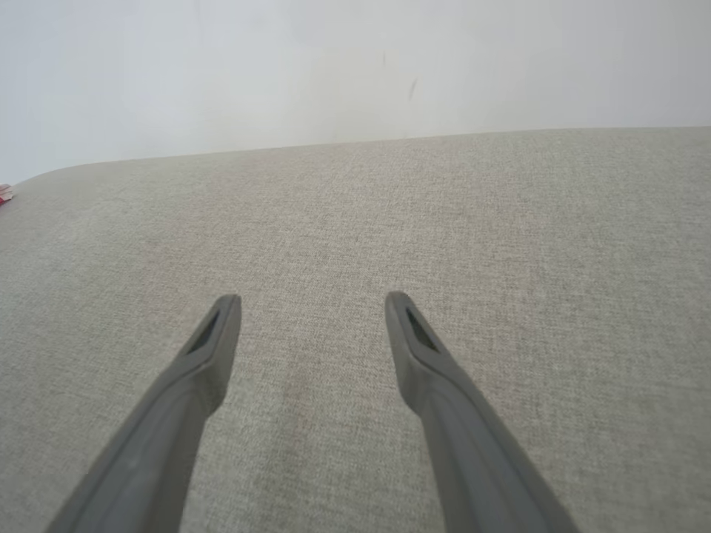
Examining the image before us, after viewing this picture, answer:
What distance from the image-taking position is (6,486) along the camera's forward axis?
12.2 cm

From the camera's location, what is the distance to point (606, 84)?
0.41m

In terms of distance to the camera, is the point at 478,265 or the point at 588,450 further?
the point at 478,265

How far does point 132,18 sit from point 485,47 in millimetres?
468

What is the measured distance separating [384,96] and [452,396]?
469 mm

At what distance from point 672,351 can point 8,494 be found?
250 mm

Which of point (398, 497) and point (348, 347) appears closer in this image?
point (398, 497)

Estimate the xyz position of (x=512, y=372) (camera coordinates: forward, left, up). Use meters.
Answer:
(0.128, -0.054, -0.037)

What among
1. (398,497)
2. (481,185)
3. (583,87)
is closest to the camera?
(398,497)

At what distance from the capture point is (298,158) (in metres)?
0.32

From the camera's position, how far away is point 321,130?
525 millimetres

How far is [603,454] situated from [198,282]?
18.6 centimetres

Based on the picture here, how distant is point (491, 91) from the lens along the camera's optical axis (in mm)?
443

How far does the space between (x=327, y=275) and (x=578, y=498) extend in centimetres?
12.7

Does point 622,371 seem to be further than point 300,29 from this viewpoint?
No

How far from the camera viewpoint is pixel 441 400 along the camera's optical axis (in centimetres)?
7.7

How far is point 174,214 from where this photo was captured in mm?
260

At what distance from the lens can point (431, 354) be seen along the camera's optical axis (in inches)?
3.46

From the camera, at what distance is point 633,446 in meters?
0.10

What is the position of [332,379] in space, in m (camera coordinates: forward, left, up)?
(0.135, 0.009, -0.043)

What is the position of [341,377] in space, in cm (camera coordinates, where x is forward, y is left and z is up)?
(13.5, 0.5, -4.2)

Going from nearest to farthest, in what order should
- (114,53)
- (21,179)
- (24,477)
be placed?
(24,477) < (114,53) < (21,179)

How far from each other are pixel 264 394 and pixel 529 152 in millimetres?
232
